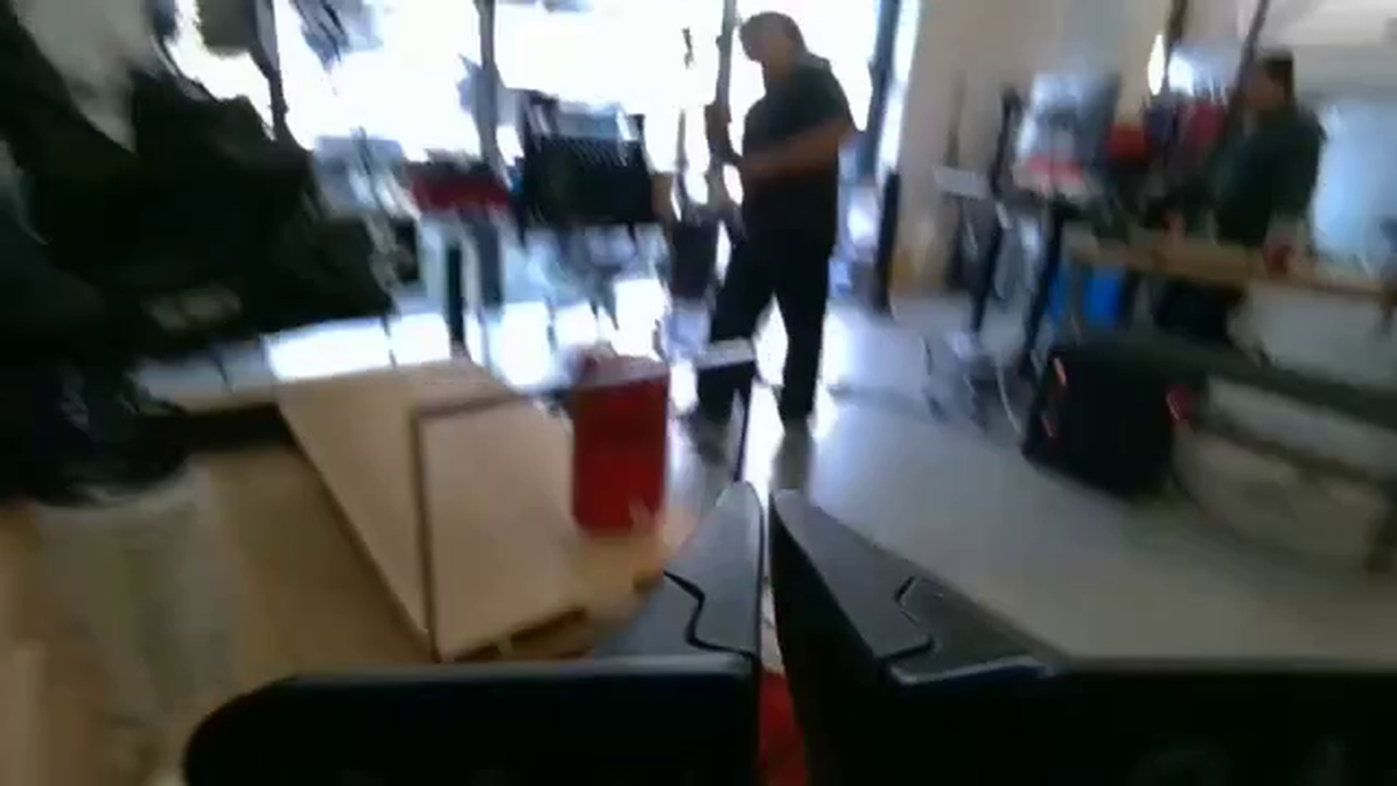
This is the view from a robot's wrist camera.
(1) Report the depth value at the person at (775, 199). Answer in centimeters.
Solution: 228.5 cm
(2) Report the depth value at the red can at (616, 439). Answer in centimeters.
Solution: 43.4 cm
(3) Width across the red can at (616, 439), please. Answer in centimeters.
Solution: 5.7 cm
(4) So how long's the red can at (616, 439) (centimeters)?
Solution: 11.8 cm
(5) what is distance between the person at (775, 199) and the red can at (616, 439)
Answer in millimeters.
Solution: 1982 mm
